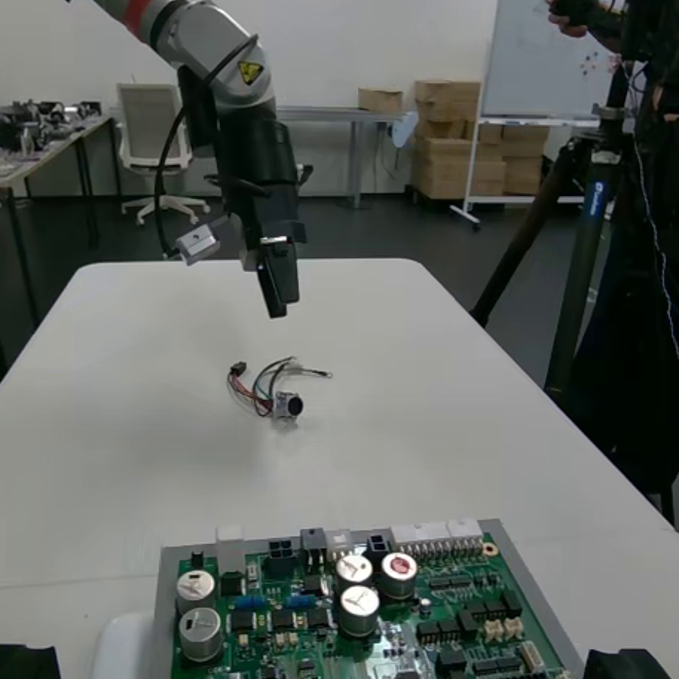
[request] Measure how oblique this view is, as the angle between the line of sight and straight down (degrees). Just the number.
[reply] 66
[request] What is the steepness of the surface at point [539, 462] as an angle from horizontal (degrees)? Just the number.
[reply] 0
